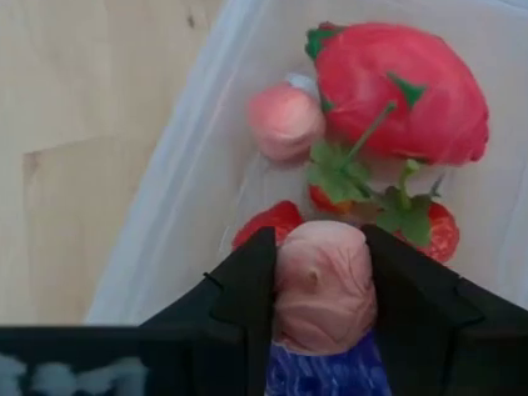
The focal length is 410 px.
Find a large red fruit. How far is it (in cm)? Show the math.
Location: (383, 63)
Endpoints: (318, 82), (486, 103)
Size in the image = sqrt((486 - 318)^2 + (103 - 82)^2) = 169 px
Real size ≈ 5.8 cm
Depth = focal length * real size / size in the image = 410 * 5.8 / 169 = 14.1 cm
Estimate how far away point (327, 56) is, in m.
0.147
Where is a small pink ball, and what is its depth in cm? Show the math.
Location: (285, 116)
Endpoints: (272, 86), (300, 155)
Size in the image = sqrt((300 - 272)^2 + (155 - 86)^2) = 74 px
Real size ≈ 2.8 cm
Depth = focal length * real size / size in the image = 410 * 2.8 / 74 = 15.5 cm
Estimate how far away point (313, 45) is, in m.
0.156
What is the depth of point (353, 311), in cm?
8.3
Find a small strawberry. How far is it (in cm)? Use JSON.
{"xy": [285, 210], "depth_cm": 15.5}
